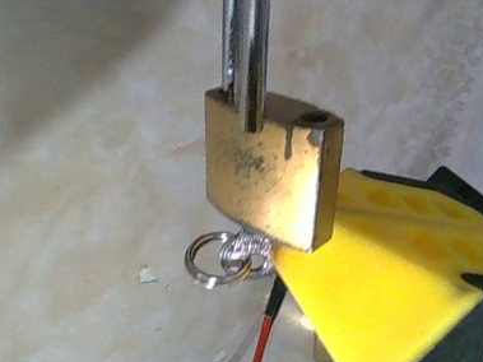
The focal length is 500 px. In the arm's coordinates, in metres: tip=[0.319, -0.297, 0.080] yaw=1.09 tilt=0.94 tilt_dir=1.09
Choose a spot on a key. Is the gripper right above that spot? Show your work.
Key: pixel (249, 246)
Where the gripper would land: (35, 213)
Error right in the picture ≈ 0.017 m
Error up in the picture ≈ 0.004 m
Picture right, in the arm's axes = (cos(yaw), sin(yaw)) = (cos(1.09), sin(1.09)) = (0.462, 0.887)
Picture up, in the arm's axes = (-sin(yaw), cos(yaw)) = (-0.887, 0.462)
Move = error right * picture right + error up * picture up = 0.017 * (0.462, 0.887) + 0.004 * (-0.887, 0.462) = (0.004, 0.017) m
Goal = tip + move = (0.319, -0.297) + (0.004, 0.017) = (0.323, -0.280) m
Length of the move = sqrt(0.004^2 + 0.017^2) = 0.017 m
Lined up (within 0.02 m)? 0.017 < 0.02, so yes
